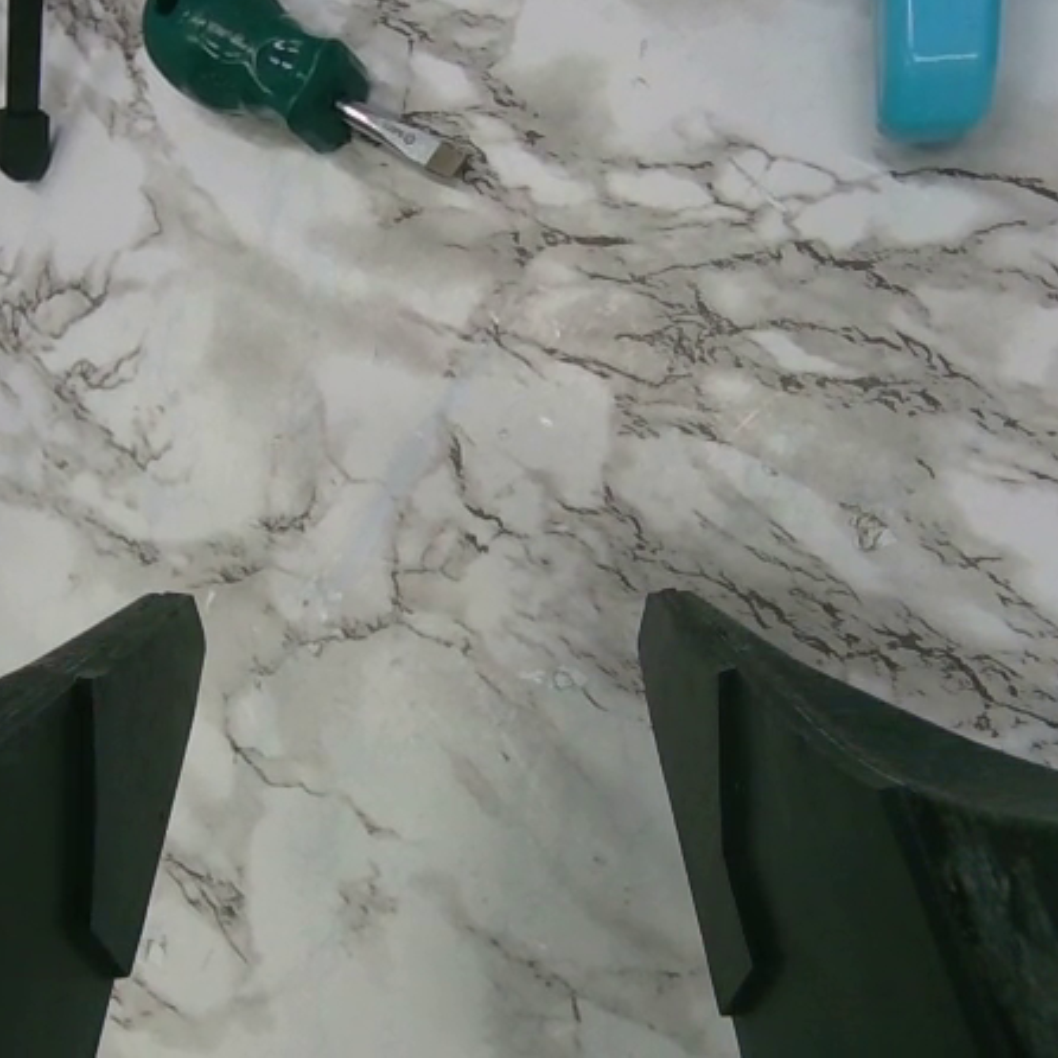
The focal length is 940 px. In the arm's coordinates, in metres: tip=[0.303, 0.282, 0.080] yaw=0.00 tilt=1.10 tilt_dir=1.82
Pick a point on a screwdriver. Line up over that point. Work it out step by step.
Screwdriver: pixel (221, 39)
Spot straight below the gripper: (558, 626)
Error right in the picture ~ -0.070 m
Error up in the picture ~ 0.145 m
Picture right, in the arm's axes = (cos(yaw), sin(yaw)) = (cos(0.00), sin(0.00)) = (1.000, 0.000)
Picture up, in the arm's axes = (-sin(yaw), cos(yaw)) = (0.000, 1.000)
Move = error right * picture right + error up * picture up = -0.070 * (1.000, 0.000) + 0.145 * (0.000, 1.000) = (-0.070, 0.145) m
New position = tip + move = (0.303, 0.282) + (-0.070, 0.145) = (0.233, 0.427) m
Length of the move = sqrt((-0.070)**2 + 0.145**2) = 0.161 m
Lined up to begin with (within 0.02 m)? 0.161 >= 0.02, so no
